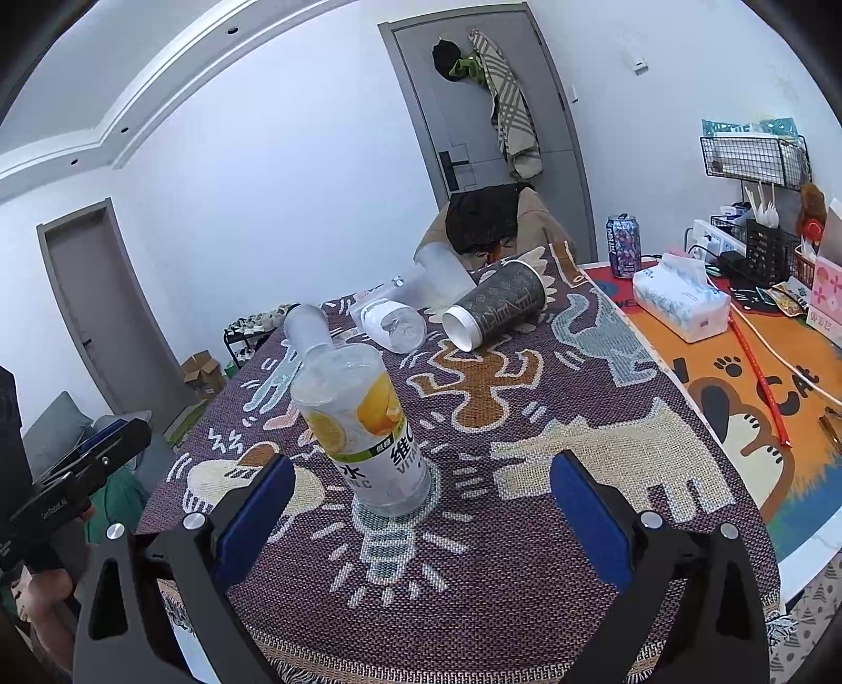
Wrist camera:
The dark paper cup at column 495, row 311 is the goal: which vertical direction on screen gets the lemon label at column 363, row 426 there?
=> up
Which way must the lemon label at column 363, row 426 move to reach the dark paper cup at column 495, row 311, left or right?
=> right
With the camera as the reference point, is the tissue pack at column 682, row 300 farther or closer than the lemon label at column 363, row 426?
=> farther
